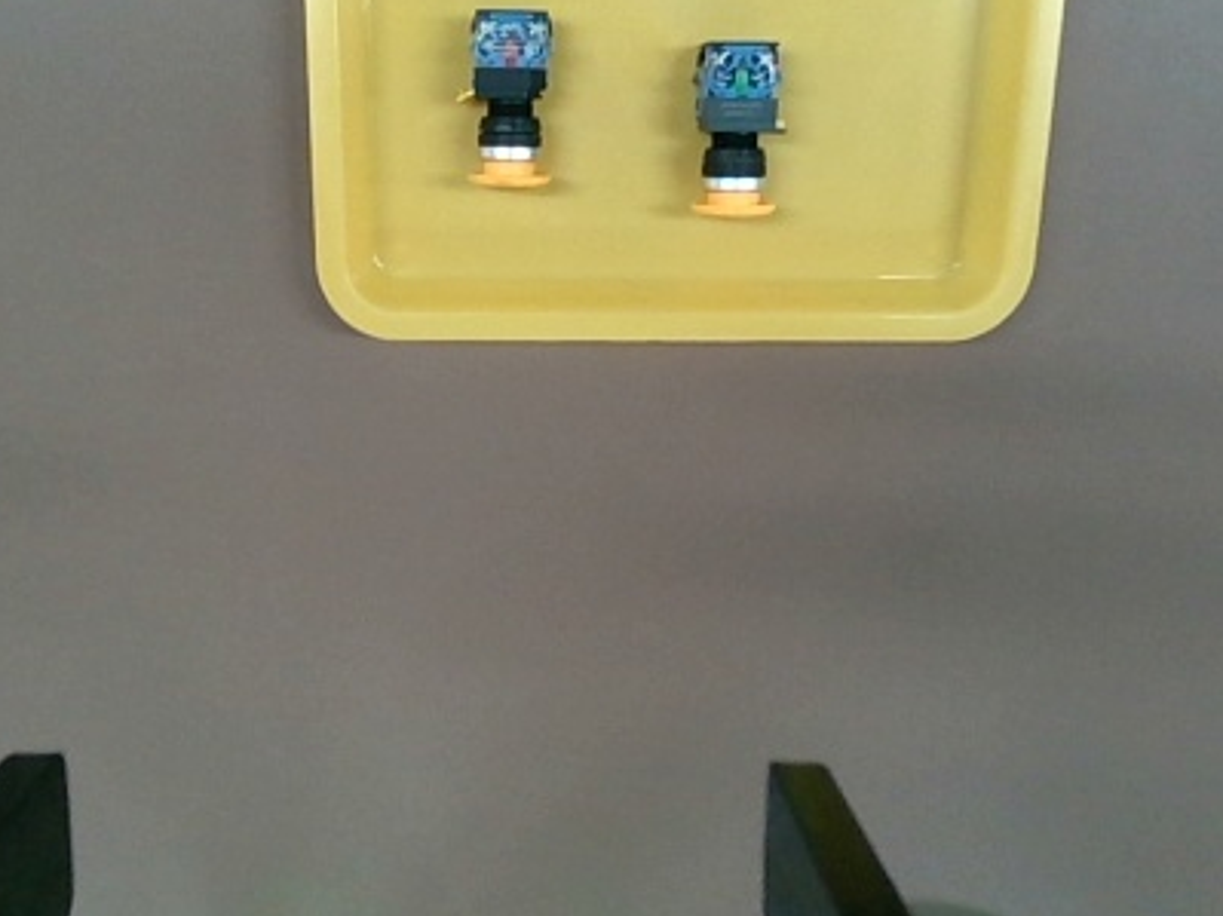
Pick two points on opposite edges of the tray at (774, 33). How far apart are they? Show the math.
Physical span ≈ 33.6 cm
Edges: (308, 33), (1059, 33)
Span in the image = 1059 - 308 = 751 px
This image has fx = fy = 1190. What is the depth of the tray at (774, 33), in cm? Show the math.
Depth = focal length * physical span / span in the image = 1190 * 33.6 / 751 = 53.2 cm
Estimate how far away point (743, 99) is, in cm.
52.9
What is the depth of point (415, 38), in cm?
55.5
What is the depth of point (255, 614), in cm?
63.2
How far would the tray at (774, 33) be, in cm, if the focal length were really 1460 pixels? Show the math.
Depth = focal length * physical span / span in the image = 1460 * 33.6 / 751 = 65.3 cm
